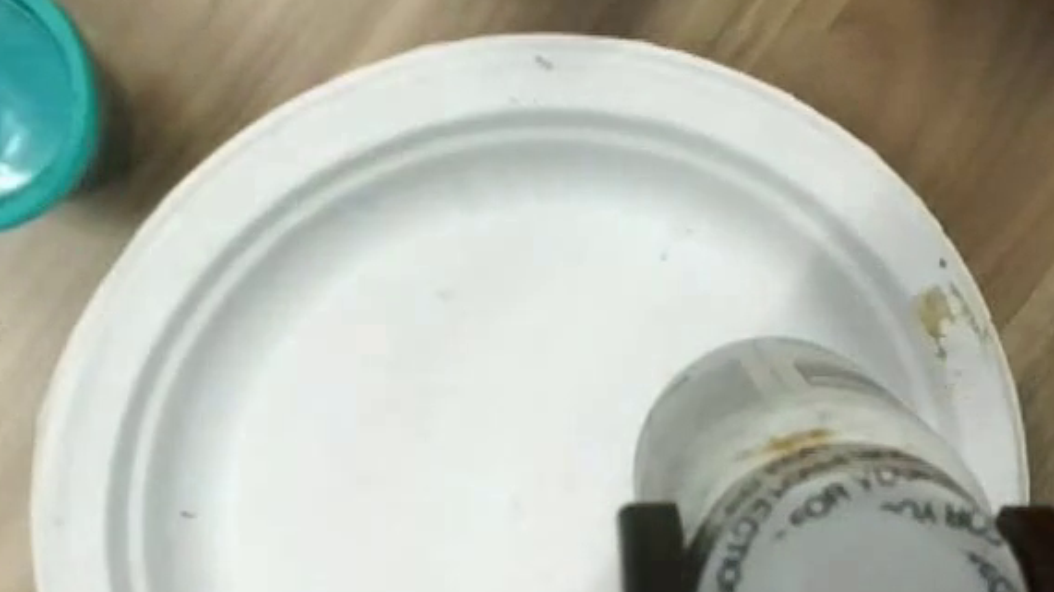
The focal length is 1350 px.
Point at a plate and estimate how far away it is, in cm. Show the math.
Position in the image: (399, 312)
Opposite edges: (33, 552), (914, 195)
Apparent span = √((914 - 33)² + (552 - 195)²) = 951 px
Actual span ≈ 20.3 cm
Depth = focal length · actual span / apparent span = 1350 · 20.3 / 951 = 28.8 cm
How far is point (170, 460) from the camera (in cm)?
29.9
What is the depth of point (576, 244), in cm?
30.4
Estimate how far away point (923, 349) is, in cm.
29.9
